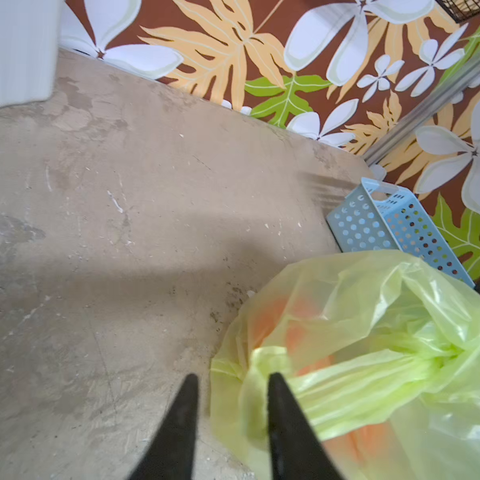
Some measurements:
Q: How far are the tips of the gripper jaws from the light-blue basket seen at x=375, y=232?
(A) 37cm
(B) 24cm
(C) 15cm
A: (A) 37cm
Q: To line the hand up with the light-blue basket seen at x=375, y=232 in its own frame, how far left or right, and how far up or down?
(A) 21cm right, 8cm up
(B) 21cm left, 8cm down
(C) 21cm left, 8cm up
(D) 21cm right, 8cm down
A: (D) 21cm right, 8cm down
